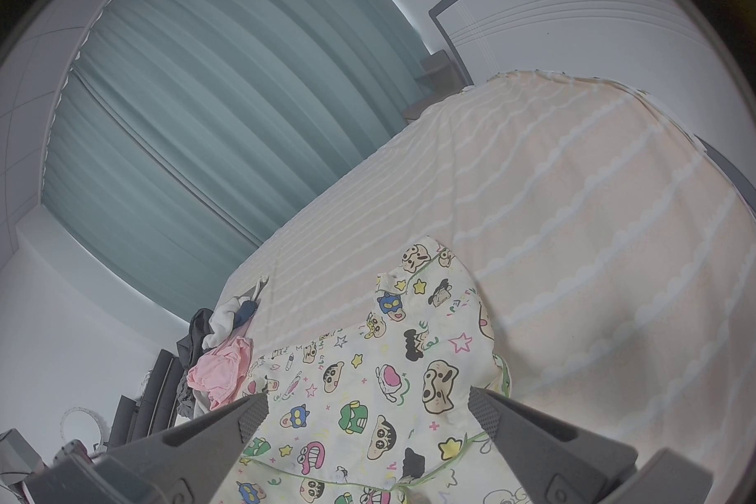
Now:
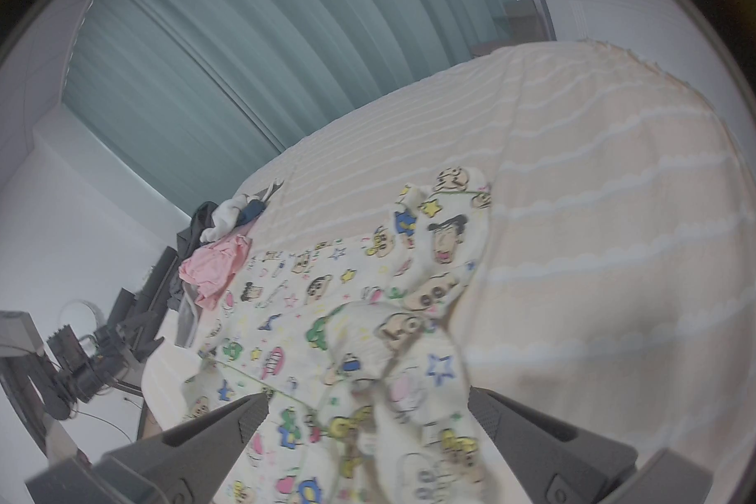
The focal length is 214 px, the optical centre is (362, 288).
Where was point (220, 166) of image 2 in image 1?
[201, 266]
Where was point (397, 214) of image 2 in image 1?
[379, 299]
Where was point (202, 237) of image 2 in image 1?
[203, 344]
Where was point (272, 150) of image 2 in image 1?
[248, 243]
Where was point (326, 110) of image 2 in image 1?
[291, 200]
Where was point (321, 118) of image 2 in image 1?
[288, 208]
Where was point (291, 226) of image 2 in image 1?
[289, 323]
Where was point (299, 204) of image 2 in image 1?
[291, 300]
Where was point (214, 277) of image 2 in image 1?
[223, 382]
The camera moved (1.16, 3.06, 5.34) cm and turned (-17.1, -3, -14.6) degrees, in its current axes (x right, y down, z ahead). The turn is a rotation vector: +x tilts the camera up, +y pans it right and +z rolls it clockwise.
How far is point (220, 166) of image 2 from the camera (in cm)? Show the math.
Match in image 1: (201, 266)
Lens distortion: too large to triangulate
Estimated depth ≈ 148.5 cm
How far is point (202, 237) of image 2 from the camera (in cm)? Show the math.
Match in image 1: (203, 344)
Lens distortion: too large to triangulate
Estimated depth ≈ 55.5 cm
